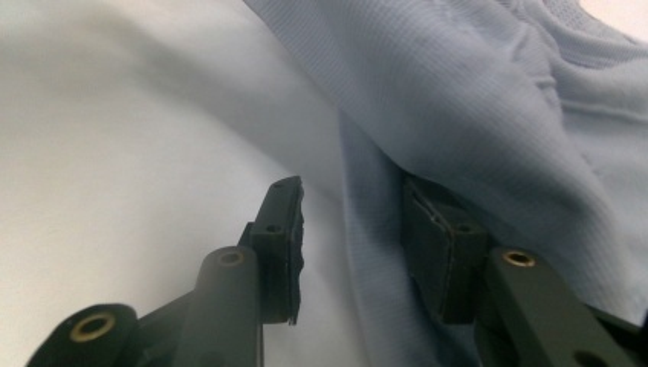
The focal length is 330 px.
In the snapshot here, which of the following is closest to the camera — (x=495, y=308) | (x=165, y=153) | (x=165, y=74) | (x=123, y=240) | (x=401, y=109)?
(x=495, y=308)

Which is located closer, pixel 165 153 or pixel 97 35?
pixel 165 153

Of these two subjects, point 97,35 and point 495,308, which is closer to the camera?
point 495,308

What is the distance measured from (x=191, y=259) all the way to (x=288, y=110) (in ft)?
0.266

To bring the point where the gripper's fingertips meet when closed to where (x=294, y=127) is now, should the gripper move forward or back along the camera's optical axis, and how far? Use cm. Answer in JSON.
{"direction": "forward", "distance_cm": 4.2}

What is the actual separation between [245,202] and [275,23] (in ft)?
0.216

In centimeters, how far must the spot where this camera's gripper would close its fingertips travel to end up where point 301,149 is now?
4.5

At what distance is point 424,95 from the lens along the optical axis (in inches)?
3.15

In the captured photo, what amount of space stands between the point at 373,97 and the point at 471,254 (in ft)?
0.157

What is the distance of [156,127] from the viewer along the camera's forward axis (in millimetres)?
152

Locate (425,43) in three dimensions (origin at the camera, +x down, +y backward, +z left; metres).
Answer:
(-0.033, -0.078, -0.024)

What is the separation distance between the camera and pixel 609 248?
0.234ft

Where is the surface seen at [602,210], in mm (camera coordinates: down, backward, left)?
(6, -71, -61)

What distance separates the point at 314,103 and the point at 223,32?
0.080 metres

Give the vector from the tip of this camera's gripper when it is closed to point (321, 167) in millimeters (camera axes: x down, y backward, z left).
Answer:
(-13, -30, 10)

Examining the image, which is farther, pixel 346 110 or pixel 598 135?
pixel 598 135

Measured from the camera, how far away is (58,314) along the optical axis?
0.106 m

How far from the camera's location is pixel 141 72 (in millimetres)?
173

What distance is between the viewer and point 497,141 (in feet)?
0.243

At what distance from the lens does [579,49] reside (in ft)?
0.621

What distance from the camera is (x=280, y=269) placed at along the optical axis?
7.4 centimetres

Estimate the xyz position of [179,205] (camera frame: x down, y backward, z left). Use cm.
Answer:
(0.9, -13.0, 5.6)

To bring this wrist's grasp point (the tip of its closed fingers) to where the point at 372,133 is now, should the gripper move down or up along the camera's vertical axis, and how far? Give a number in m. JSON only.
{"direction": "up", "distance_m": 0.021}

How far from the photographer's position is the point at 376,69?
87mm

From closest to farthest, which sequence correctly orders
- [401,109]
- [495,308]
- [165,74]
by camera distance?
[495,308]
[401,109]
[165,74]

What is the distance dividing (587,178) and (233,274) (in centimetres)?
7.8

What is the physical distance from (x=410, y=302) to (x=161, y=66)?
6.65 inches
